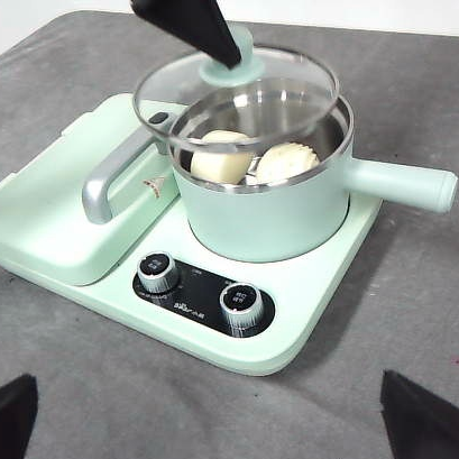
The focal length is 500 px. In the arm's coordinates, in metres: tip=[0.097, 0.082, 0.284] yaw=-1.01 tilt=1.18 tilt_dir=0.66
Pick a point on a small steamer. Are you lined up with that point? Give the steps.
Small steamer: pixel (267, 207)
Going straight down, the gripper lands: below the image
Error right in the image ≈ 0.013 m
Error up in the image ≈ 0.247 m
Image right, in the arm's axes = (cos(yaw), sin(yaw)) = (cos(-1.01), sin(-1.01)) = (0.532, -0.847)
Image up, in the arm's axes = (-sin(yaw), cos(yaw)) = (0.847, 0.532)
Move = error right * image right + error up * image up = 0.013 * (0.532, -0.847) + 0.247 * (0.847, 0.532) = (0.216, 0.120) m
Goal = tip + move = (0.097, 0.082) + (0.216, 0.120) = (0.313, 0.202) m
Length of the move = sqrt(0.216^2 + 0.120^2) = 0.247 m
Lined up (within 0.02 m)? 0.247 >= 0.02, so no
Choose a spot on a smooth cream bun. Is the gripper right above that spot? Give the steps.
Smooth cream bun: pixel (221, 157)
Going straight down, the gripper lands: below the image
Error right in the image ≈ -0.020 m
Error up in the image ≈ 0.312 m
Image right, in the arm's axes = (cos(yaw), sin(yaw)) = (cos(-1.01), sin(-1.01)) = (0.532, -0.847)
Image up, in the arm's axes = (-sin(yaw), cos(yaw)) = (0.847, 0.532)
Move = error right * image right + error up * image up = -0.020 * (0.532, -0.847) + 0.312 * (0.847, 0.532) = (0.254, 0.183) m
Goal = tip + move = (0.097, 0.082) + (0.254, 0.183) = (0.351, 0.265) m
Length of the move = sqrt(0.254^2 + 0.183^2) = 0.313 m
Lined up (within 0.02 m)? 0.313 >= 0.02, so no
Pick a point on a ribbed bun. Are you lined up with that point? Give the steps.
Ribbed bun: pixel (288, 163)
Going straight down, the gripper lands: below the image
Error right in the image ≈ 0.036 m
Error up in the image ≈ 0.290 m
Image right, in the arm's axes = (cos(yaw), sin(yaw)) = (cos(-1.01), sin(-1.01)) = (0.532, -0.847)
Image up, in the arm's axes = (-sin(yaw), cos(yaw)) = (0.847, 0.532)
Move = error right * image right + error up * image up = 0.036 * (0.532, -0.847) + 0.290 * (0.847, 0.532) = (0.265, 0.124) m
Goal = tip + move = (0.097, 0.082) + (0.265, 0.124) = (0.362, 0.206) m
Length of the move = sqrt(0.265^2 + 0.124^2) = 0.293 m
Lined up (within 0.02 m)? 0.293 >= 0.02, so no
